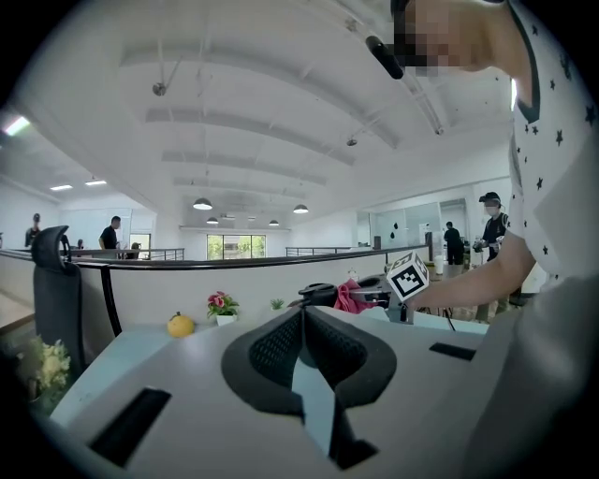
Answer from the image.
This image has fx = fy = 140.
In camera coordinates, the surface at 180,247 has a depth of 16 feet.
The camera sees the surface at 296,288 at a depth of 2 feet.
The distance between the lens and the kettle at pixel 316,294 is 1 foot.
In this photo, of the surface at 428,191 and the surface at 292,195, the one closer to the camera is the surface at 428,191.
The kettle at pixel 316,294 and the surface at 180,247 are 23 feet apart.
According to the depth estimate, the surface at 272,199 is 20 feet from the camera.
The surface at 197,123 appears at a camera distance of 7 feet.
